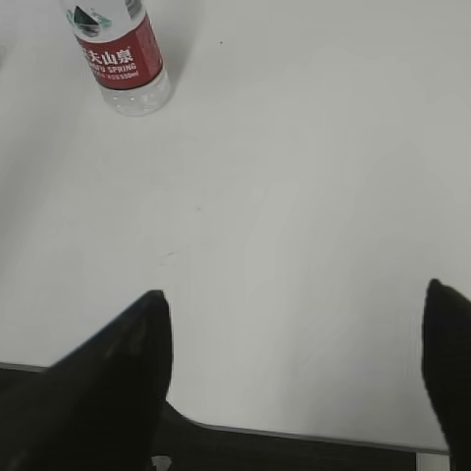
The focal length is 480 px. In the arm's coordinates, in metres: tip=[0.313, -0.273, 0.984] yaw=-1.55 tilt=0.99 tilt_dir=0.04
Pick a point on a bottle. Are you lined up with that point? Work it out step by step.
Bottle: pixel (115, 34)
Where the gripper would land if lowered vertically: (301, 441)
Gap right in the image ≈ -0.139 m
Gap up in the image ≈ 0.282 m
Image right, in the arm's axes = (cos(yaw), sin(yaw)) = (cos(-1.55), sin(-1.55)) = (0.021, -1.000)
Image up, in the arm's axes = (-sin(yaw), cos(yaw)) = (1.000, 0.021)
Move = gap right × image right + gap up × image up = -0.139 × (0.021, -1.000) + 0.282 × (1.000, 0.021) = (0.279, 0.145) m
New position = tip + move = (0.313, -0.273) + (0.279, 0.145) = (0.592, -0.128) m
Length of the move = √(0.279² + 0.145²) = 0.314 m
Lined up (within 0.02 m)? 0.314 ≥ 0.02, so no
